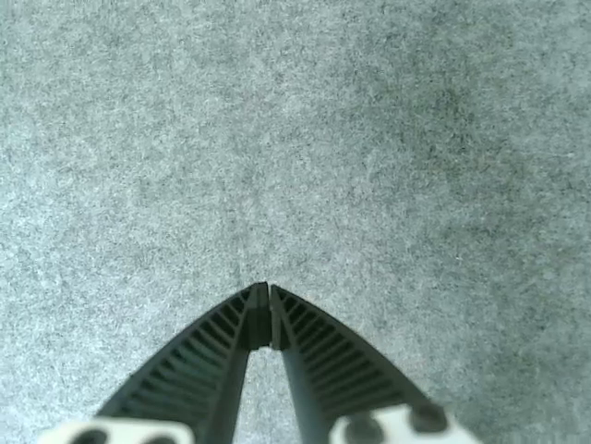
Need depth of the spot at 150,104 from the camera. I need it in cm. Somewhere near 27.4 cm.
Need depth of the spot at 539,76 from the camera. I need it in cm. Somewhere near 24.5 cm.
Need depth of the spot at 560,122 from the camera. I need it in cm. Somewhere near 24.5 cm.
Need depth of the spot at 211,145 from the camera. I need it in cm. Somewhere near 27.0 cm.
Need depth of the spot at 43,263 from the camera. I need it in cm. Somewhere near 29.1 cm.
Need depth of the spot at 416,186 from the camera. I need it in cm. Somewhere near 25.8 cm.
